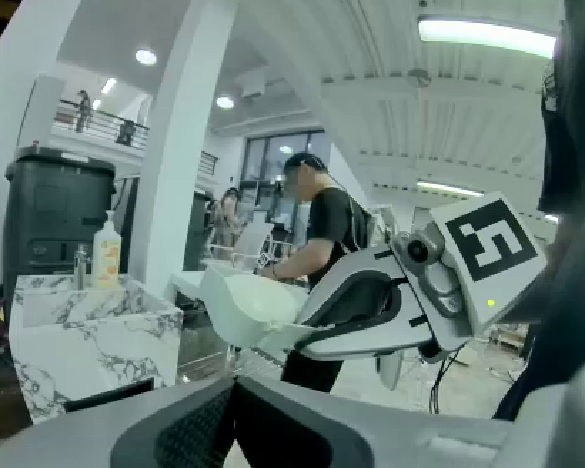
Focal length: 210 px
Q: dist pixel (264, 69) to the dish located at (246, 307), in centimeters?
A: ~575.3 cm
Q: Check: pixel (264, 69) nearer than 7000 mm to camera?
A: Yep
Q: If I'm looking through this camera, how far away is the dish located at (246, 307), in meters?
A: ~0.139 m
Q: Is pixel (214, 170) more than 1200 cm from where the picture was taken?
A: Nope
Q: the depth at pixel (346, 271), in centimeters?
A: ~19.1 cm
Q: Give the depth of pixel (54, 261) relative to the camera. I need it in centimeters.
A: ~62.6 cm
